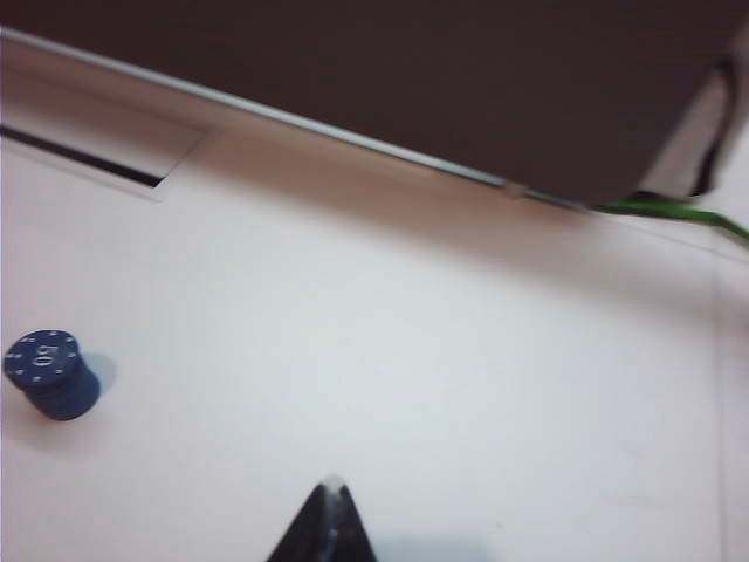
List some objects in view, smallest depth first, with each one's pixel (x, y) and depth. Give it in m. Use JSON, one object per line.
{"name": "blue cylindrical weight", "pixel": [48, 367], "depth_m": 0.332}
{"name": "green cable", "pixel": [671, 211], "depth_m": 0.544}

